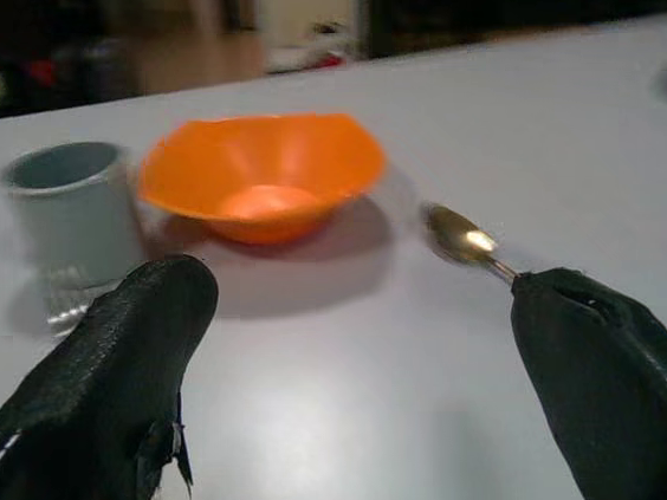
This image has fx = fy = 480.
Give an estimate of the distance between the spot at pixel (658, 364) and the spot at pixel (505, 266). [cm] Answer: 26.8 centimetres
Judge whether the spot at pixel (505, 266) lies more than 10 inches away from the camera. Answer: Yes
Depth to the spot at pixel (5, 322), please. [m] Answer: 0.292 metres
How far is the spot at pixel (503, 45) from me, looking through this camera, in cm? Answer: 89.8 centimetres
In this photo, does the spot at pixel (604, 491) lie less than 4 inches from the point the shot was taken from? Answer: Yes
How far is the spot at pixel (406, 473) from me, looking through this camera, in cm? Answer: 21.3 centimetres
